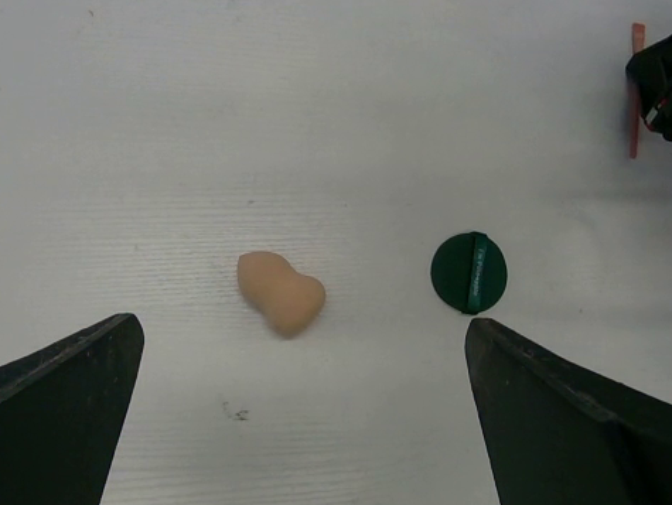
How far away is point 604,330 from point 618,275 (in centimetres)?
4.0

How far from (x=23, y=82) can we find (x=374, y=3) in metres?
0.232

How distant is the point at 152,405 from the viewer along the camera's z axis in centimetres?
31.7

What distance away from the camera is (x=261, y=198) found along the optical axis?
346mm

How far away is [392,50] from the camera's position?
1.235 ft

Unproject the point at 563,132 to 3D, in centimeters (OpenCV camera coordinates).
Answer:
(15.9, -8.4, 38.8)

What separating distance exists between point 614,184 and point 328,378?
24.0 centimetres

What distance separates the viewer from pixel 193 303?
33.0 centimetres

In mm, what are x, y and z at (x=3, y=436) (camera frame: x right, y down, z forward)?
(-53, 29, 85)

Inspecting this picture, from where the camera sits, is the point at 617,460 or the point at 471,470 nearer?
the point at 617,460

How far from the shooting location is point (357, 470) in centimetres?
33.1

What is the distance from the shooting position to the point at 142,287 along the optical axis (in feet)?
1.070

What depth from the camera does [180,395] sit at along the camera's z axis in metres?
0.321

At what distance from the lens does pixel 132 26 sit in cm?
34.9

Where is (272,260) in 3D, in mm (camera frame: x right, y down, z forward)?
(-37, 5, 318)

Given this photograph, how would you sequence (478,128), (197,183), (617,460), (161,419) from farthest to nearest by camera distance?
(478,128) > (197,183) > (161,419) > (617,460)

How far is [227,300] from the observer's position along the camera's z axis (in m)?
0.333

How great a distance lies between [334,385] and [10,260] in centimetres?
20.5

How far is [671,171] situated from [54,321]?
1.389 ft

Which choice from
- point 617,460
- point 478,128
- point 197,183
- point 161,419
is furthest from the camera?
point 478,128

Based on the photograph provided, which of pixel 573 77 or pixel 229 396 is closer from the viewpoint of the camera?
pixel 229 396

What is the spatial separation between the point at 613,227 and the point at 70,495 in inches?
14.77
